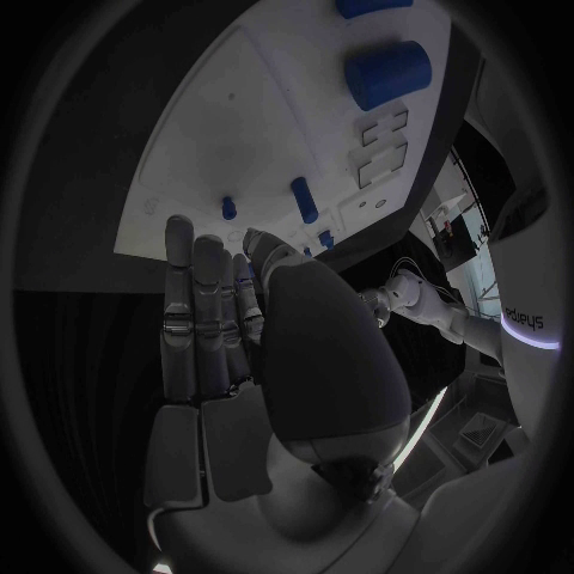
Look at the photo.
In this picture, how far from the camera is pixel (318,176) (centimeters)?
It's roughly 15.5 cm from the lens.
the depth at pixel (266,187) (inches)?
I'd say 5.7 in.
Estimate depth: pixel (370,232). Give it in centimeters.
Somewhere near 39.7 cm.
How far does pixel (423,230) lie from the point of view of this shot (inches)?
The camera is 44.9 in from pixel (423,230).
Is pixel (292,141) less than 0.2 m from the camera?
yes
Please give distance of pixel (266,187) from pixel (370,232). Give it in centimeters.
Around 36.2 cm.
